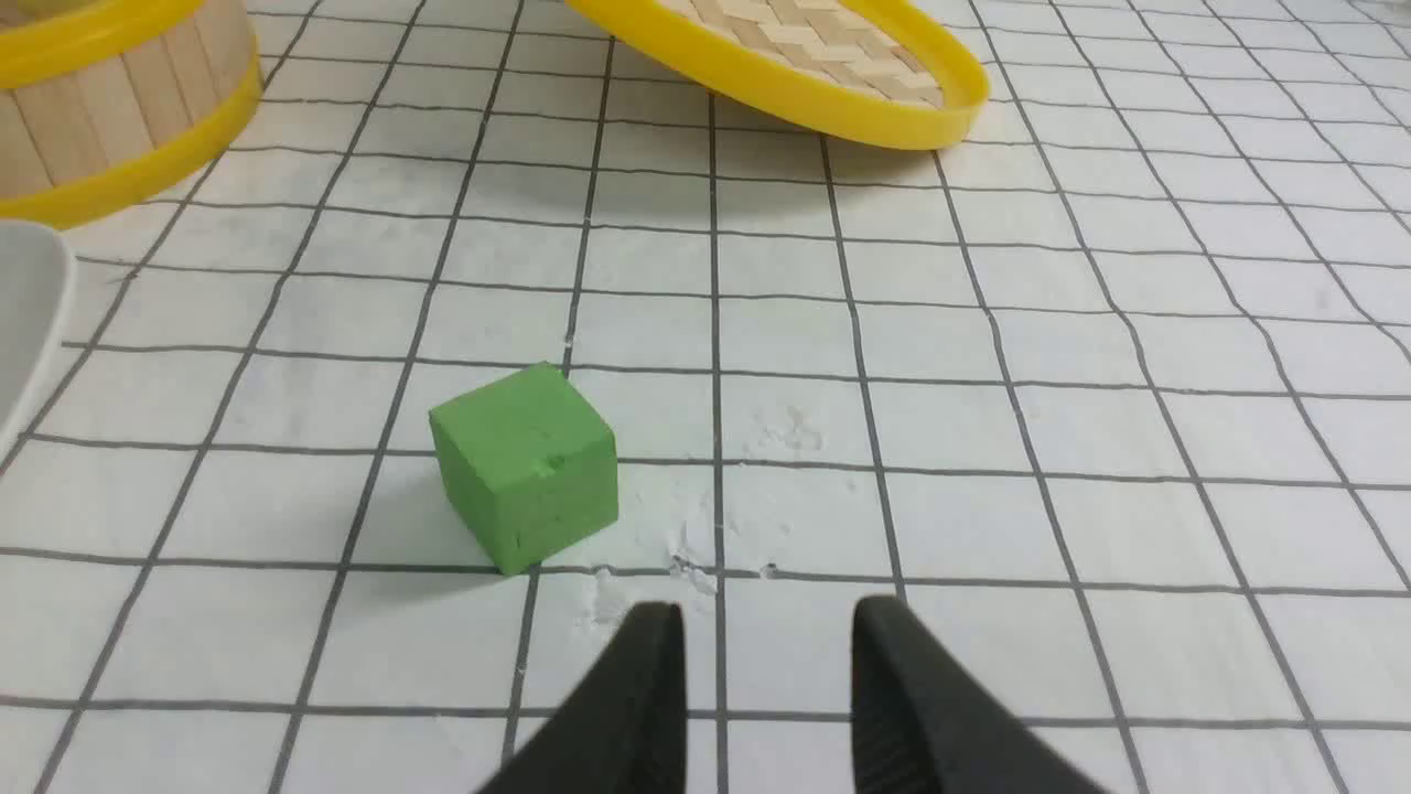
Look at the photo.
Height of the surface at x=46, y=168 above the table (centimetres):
2.3
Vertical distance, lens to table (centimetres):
21.6
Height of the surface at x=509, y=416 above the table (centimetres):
3.6
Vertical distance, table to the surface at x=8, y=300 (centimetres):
1.6
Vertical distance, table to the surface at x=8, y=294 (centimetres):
1.6
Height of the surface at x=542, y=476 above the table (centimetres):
3.2
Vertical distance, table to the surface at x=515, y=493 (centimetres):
3.0
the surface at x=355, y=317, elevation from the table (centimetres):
0.0
